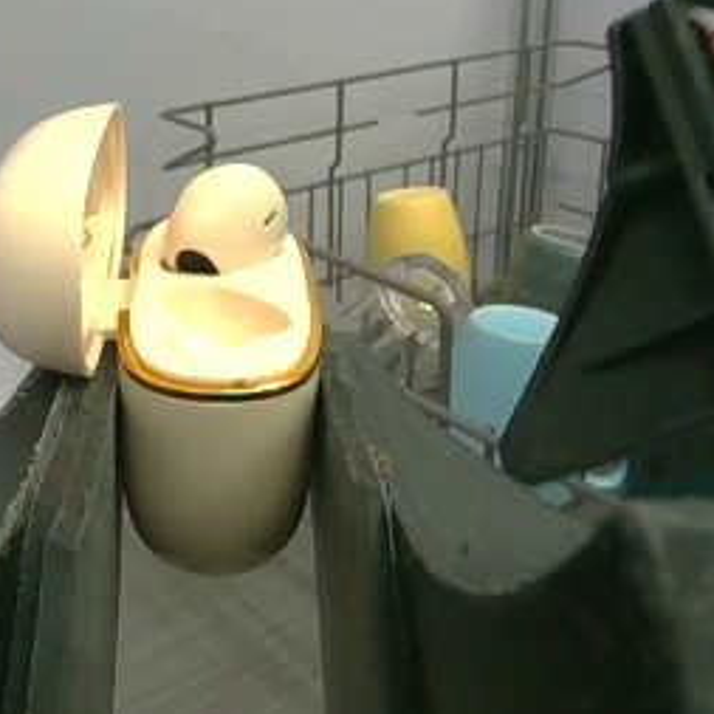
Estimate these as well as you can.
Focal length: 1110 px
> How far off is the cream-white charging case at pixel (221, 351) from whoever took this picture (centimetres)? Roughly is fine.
12 centimetres
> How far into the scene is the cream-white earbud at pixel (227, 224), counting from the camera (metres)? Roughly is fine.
0.13 metres
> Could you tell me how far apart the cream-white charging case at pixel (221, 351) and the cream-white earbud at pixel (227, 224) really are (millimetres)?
22 millimetres
